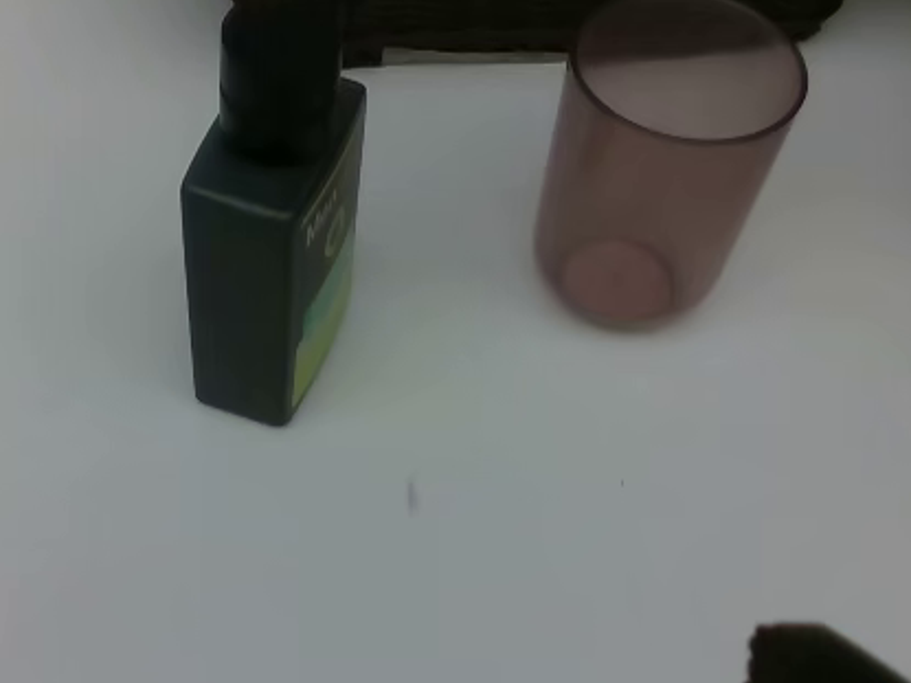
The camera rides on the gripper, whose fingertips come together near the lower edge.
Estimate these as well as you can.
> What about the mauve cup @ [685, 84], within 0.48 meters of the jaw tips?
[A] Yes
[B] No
[A] Yes
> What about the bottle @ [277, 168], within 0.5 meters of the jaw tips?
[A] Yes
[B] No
[A] Yes
